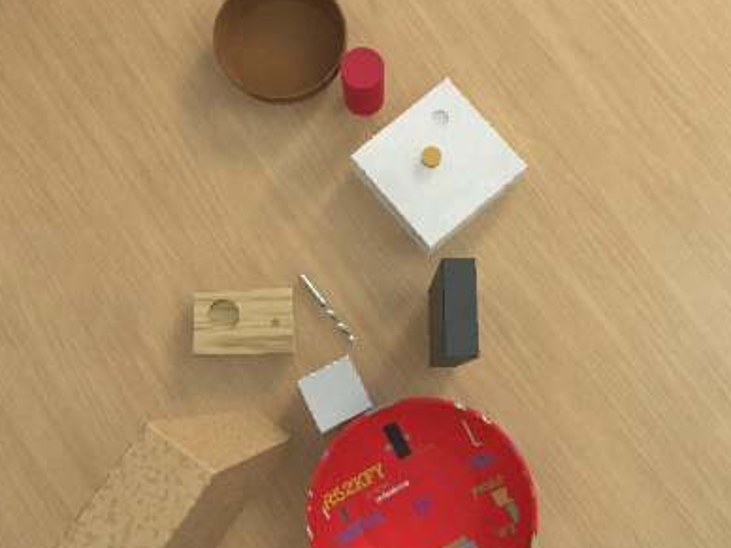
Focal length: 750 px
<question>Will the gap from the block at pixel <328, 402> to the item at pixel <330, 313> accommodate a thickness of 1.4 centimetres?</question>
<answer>No</answer>
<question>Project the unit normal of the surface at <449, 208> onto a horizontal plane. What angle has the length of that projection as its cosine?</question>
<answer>90°</answer>
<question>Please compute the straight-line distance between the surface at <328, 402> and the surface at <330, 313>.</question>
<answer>6.5 centimetres</answer>
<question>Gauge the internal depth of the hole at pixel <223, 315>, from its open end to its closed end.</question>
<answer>0.6 centimetres</answer>
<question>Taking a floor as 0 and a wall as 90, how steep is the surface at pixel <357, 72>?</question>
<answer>1°</answer>
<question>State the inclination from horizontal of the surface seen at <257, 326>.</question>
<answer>0°</answer>
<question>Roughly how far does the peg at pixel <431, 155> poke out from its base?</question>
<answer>0.6 centimetres</answer>
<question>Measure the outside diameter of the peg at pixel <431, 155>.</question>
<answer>1.3 centimetres</answer>
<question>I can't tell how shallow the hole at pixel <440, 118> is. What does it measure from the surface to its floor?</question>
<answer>0.3 centimetres</answer>
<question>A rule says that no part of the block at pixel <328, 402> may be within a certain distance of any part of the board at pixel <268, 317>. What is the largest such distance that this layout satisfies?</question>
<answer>1.8 centimetres</answer>
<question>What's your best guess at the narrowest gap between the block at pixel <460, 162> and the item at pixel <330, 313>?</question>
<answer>7.1 centimetres</answer>
